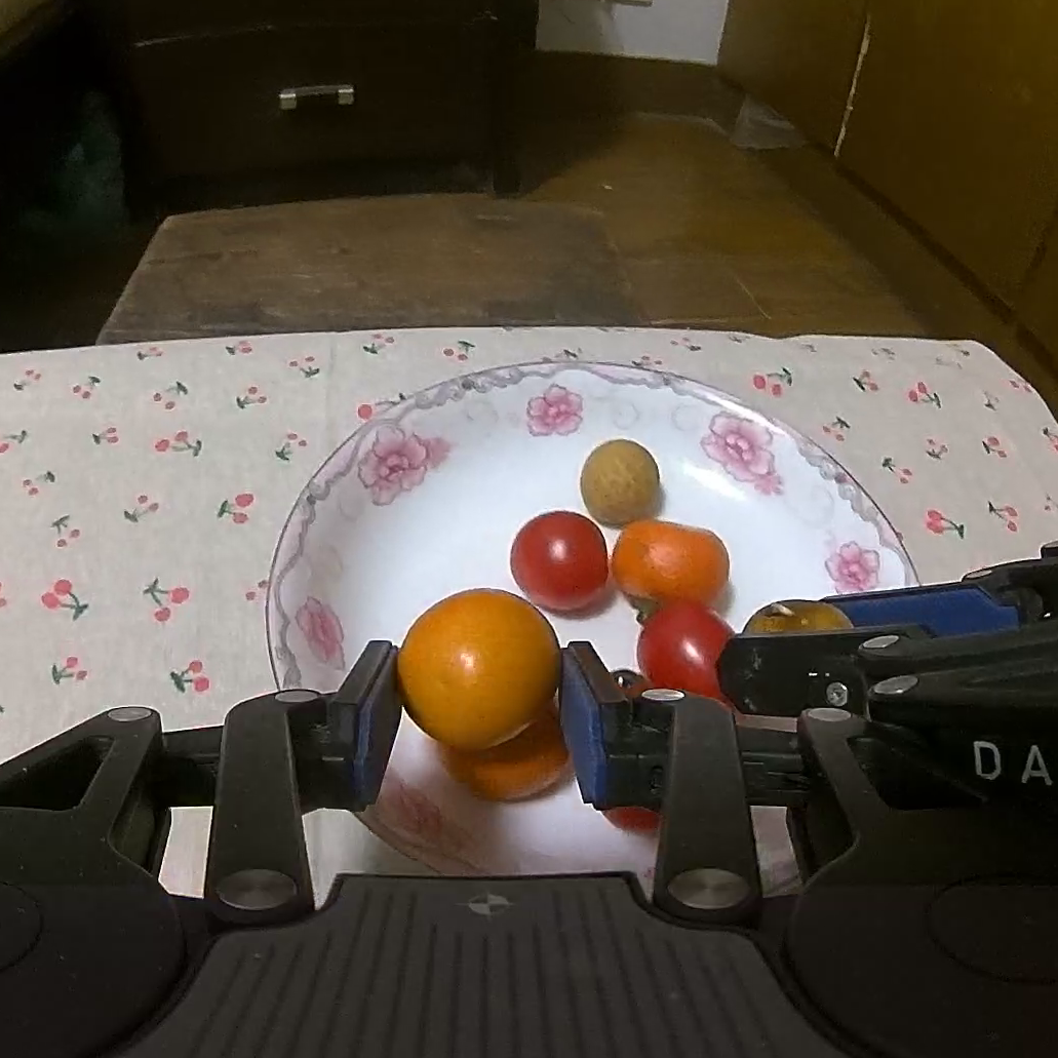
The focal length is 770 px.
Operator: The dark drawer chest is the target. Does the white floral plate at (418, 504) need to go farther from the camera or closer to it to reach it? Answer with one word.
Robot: farther
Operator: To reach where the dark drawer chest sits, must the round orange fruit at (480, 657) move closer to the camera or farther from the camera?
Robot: farther
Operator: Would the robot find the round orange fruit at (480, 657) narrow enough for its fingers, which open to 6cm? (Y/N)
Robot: Y
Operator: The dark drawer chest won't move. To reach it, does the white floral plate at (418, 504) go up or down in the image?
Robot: up
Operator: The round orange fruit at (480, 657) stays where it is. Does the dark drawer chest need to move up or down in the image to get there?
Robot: down
